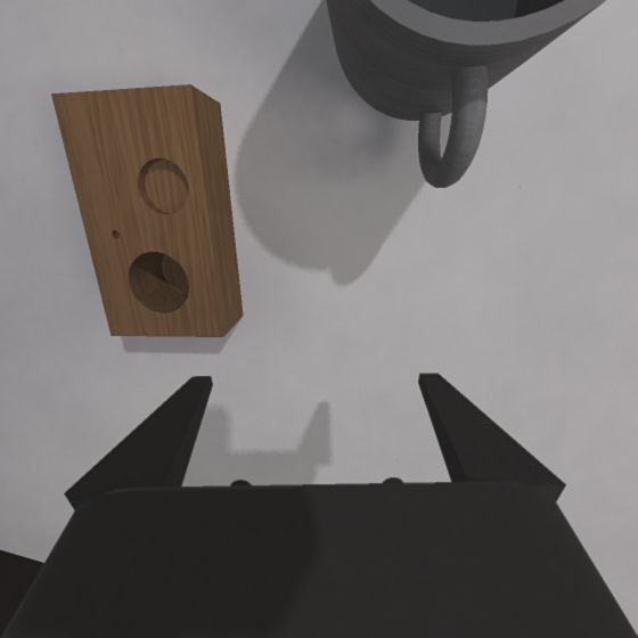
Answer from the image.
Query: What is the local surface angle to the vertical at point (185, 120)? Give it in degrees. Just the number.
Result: 90
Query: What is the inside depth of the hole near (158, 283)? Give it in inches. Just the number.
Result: 1.4
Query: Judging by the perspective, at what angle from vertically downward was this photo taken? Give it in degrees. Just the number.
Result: 21
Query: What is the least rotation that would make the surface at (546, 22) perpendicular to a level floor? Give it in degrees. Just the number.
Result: 90
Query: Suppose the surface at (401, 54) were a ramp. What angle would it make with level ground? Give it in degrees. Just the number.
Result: 90
